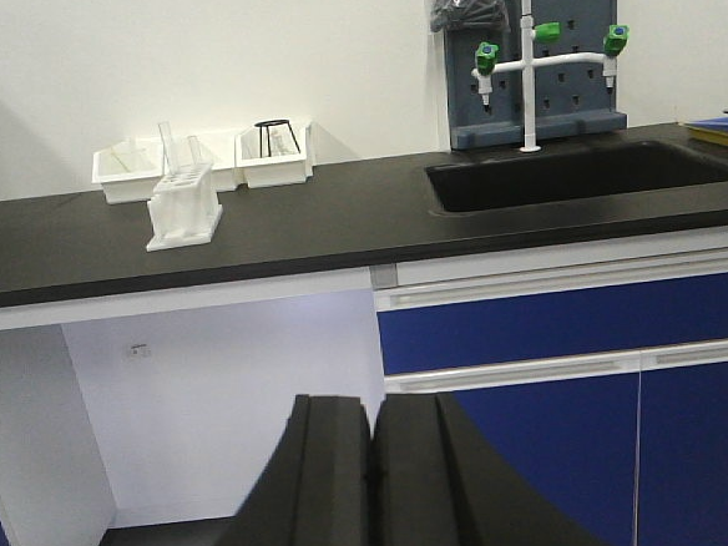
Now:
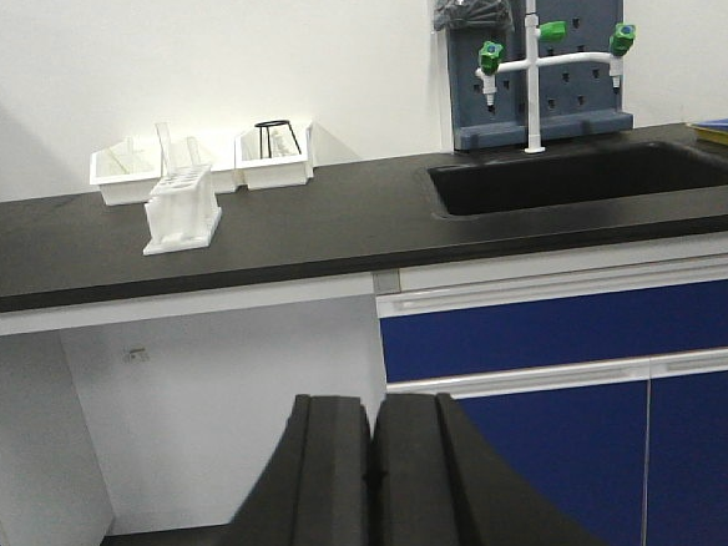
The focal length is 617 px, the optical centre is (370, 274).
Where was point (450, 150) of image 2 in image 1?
[447, 149]
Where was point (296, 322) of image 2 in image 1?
[295, 318]
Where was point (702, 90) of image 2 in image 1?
[695, 90]
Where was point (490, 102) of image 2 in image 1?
[486, 102]
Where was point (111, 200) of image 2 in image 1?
[113, 198]
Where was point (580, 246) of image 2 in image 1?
[572, 241]
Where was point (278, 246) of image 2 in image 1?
[278, 242]
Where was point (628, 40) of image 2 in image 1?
[621, 41]
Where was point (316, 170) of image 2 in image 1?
[315, 168]
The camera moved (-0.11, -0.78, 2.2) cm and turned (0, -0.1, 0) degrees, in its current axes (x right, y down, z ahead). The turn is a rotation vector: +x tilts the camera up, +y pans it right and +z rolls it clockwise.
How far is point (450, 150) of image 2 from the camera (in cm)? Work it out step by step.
Same point in image 1: (447, 149)
Lens distortion: small
Corrected for the turn = (447, 149) rotated by (0, 0.1, 0) degrees = (448, 149)
Parallax in x = 448 - 450 = -2 px, too small to triangulate
Depth ≈ 155.0 cm
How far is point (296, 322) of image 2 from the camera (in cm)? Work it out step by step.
Same point in image 1: (295, 318)
Lens distortion: small
Corrected for the turn = (295, 318) rotated by (0, 0.1, 0) degrees = (296, 318)
Parallax in y = 318 - 322 = -4 px, too small to triangulate
Depth ≈ 131.4 cm
